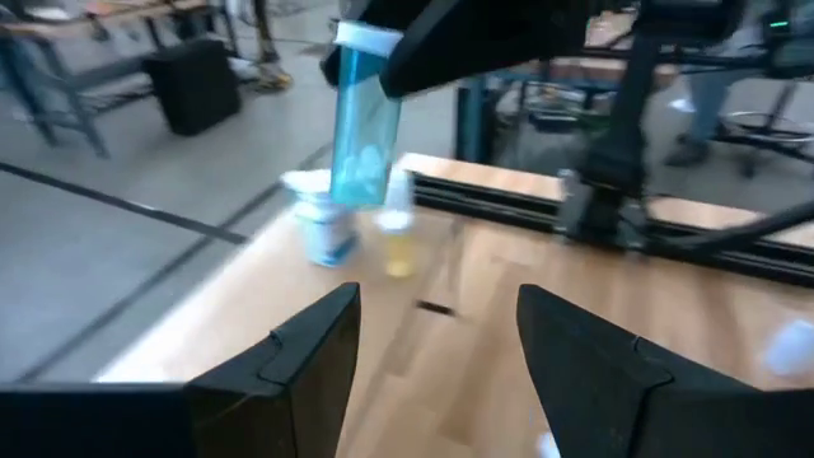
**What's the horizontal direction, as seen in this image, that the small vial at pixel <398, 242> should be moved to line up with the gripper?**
Right.

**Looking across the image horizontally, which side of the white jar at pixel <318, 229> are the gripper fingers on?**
Right.

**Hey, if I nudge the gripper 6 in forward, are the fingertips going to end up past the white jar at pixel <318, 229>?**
No.

